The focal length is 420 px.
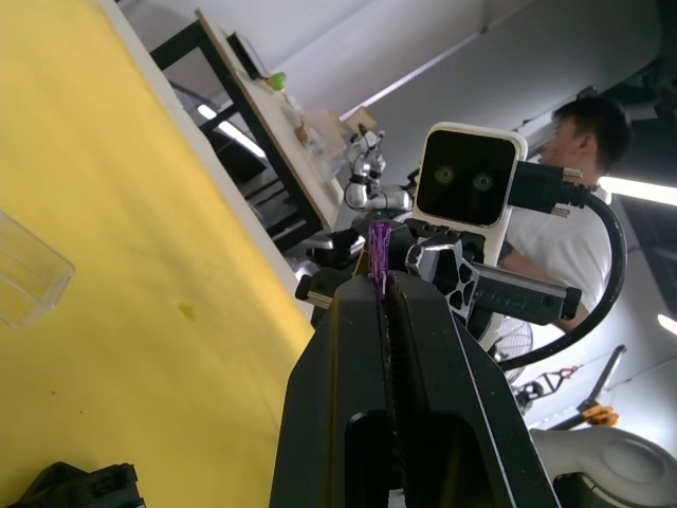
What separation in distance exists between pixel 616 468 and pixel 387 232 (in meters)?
0.306

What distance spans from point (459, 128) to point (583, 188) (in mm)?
62

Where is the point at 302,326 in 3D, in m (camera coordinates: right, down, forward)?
(-0.050, 0.101, 0.594)

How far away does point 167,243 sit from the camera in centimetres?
37.8

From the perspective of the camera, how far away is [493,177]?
0.631 feet

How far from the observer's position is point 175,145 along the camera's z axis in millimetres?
545

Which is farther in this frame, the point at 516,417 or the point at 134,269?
the point at 134,269

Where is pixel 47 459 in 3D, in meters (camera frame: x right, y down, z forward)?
(-0.126, 0.088, 0.179)

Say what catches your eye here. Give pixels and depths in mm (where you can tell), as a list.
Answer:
- small purple fuse (378, 242): 98 mm
- clear cover (28, 285)

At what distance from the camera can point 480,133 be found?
0.194 meters

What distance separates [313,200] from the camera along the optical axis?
1.278 meters

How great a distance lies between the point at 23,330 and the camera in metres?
0.199

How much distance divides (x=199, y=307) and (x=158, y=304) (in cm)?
5.5

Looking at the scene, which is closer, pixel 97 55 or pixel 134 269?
pixel 134 269

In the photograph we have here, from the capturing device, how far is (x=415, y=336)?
6.9 centimetres

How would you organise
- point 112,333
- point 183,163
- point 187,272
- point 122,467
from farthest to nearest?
point 183,163, point 187,272, point 112,333, point 122,467

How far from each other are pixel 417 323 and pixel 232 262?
0.442 metres

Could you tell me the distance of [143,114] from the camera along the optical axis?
0.508m
